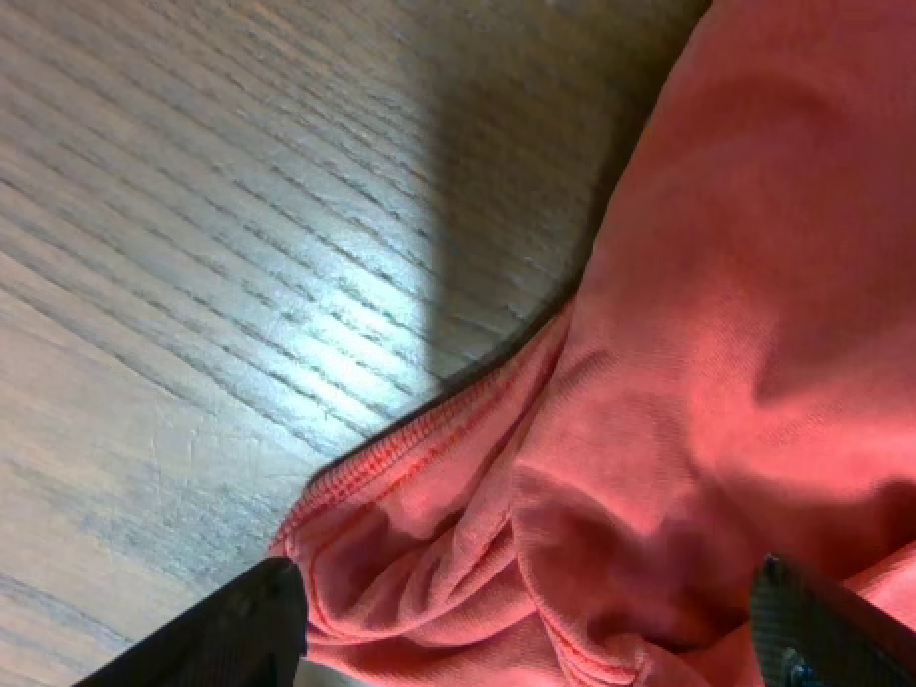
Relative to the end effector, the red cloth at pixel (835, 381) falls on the right.
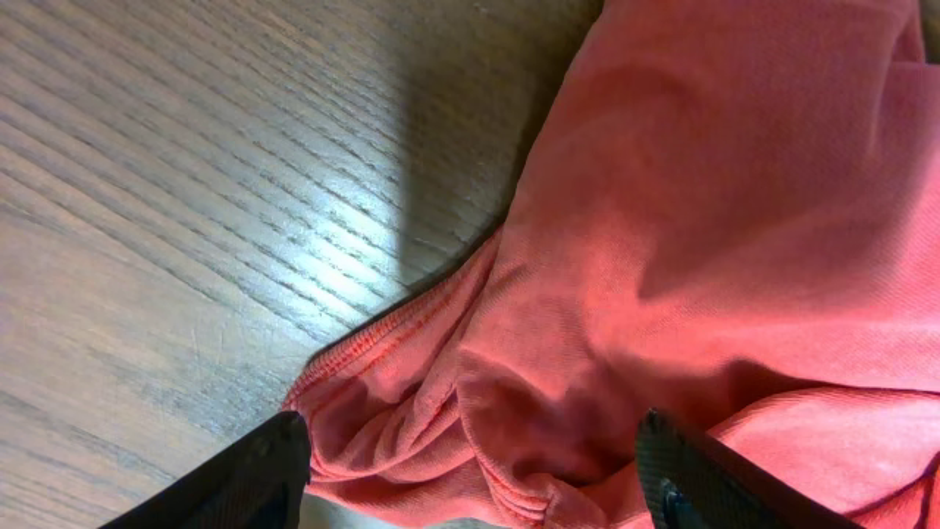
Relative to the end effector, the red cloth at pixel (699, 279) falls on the right.
